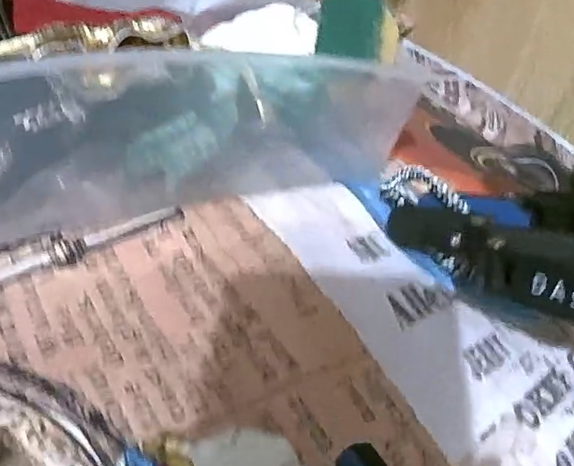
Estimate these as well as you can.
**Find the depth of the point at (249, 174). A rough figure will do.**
21 centimetres from the camera.

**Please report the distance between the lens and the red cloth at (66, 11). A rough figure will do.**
It's about 19 centimetres away.

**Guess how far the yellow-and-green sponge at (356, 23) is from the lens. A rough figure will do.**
24 centimetres.

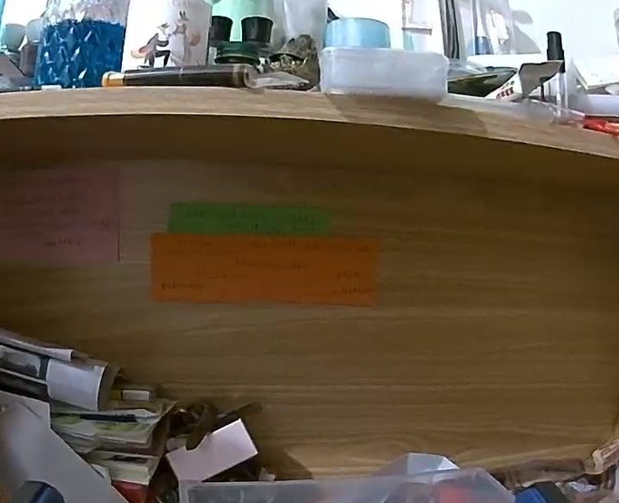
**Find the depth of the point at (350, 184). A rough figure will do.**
49 centimetres from the camera.

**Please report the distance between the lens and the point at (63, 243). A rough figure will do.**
It's about 45 centimetres away.

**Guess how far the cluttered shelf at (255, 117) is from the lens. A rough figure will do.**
26 centimetres.

